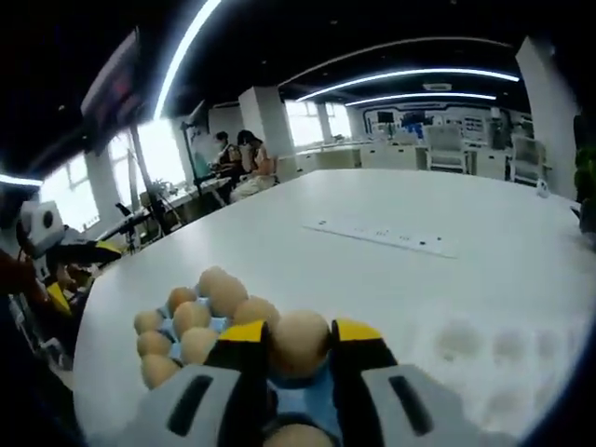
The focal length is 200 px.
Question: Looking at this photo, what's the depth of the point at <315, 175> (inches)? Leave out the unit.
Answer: 36.1

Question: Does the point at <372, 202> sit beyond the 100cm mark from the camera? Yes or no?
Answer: no

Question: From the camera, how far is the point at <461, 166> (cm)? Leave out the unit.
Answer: 150.9

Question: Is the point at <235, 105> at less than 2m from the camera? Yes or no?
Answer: no

